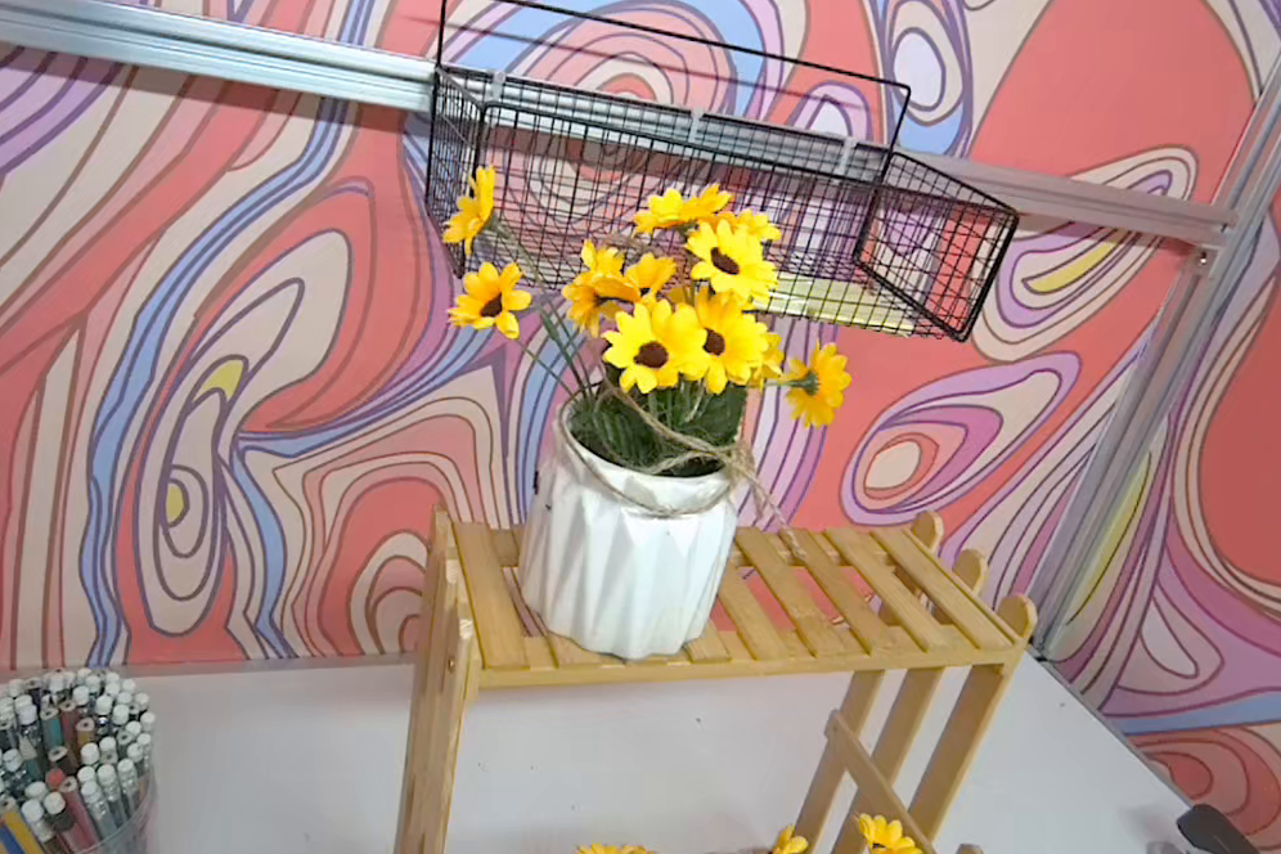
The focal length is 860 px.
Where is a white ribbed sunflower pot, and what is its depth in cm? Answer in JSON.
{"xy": [616, 566], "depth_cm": 34.9}
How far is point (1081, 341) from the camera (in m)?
0.880
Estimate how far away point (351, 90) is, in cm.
55.6
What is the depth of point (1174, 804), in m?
0.788
